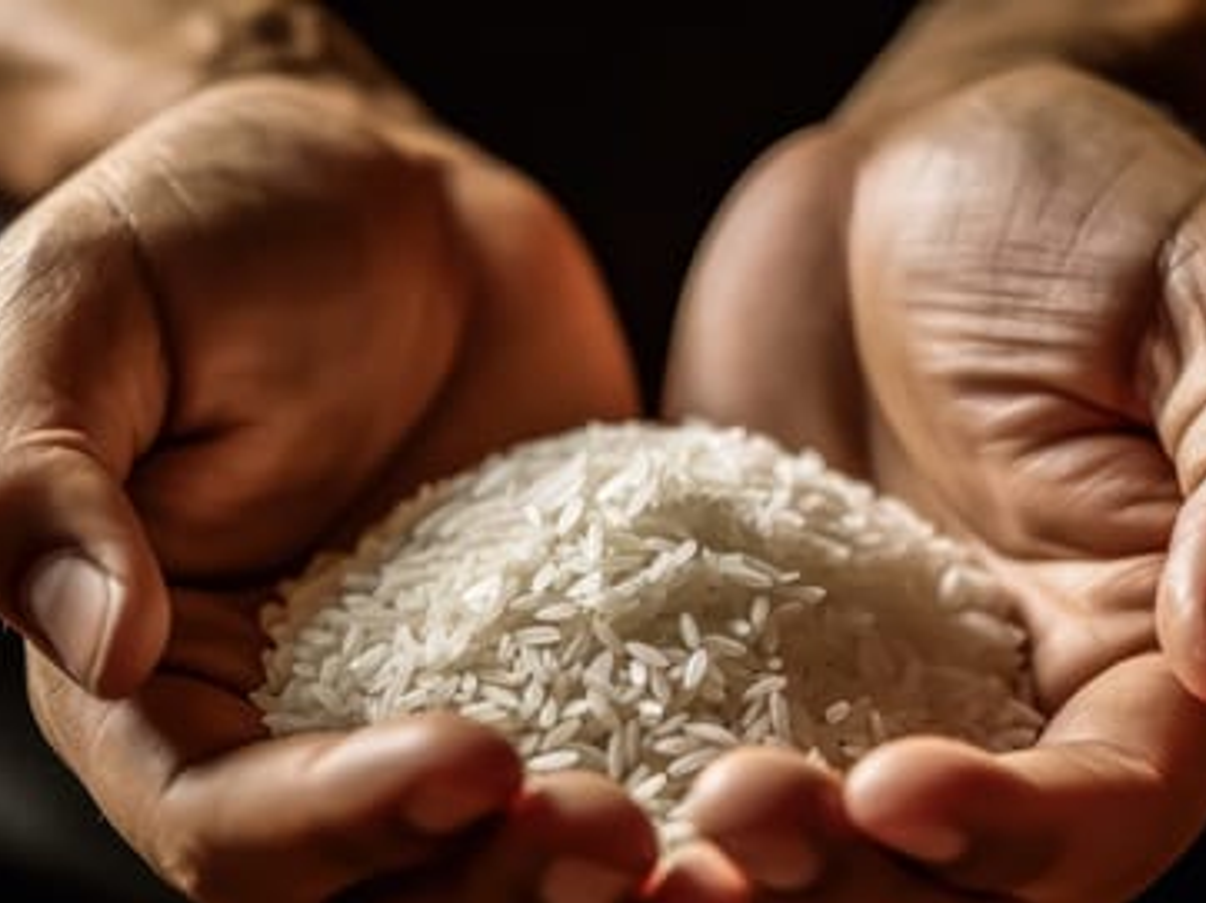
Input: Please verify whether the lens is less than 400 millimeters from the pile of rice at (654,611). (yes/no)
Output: no
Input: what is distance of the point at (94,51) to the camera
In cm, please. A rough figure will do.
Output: about 55 centimeters
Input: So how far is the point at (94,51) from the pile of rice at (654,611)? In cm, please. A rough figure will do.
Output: about 13 centimeters
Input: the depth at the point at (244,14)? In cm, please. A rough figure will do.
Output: about 55 centimeters
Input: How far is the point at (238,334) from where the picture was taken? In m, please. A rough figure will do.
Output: about 0.48 meters
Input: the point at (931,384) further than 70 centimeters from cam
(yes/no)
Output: no
